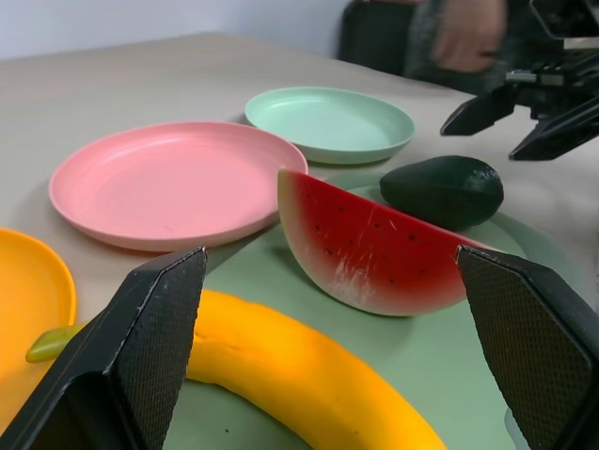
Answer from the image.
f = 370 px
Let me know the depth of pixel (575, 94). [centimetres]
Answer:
21.1 cm.
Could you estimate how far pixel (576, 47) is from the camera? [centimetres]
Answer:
21.6 cm.
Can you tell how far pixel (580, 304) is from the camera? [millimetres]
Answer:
63 mm.
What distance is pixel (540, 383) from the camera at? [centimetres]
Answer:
6.5 cm.
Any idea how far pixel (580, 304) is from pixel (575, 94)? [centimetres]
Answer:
20.5 cm.
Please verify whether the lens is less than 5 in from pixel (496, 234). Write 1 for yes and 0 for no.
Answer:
0
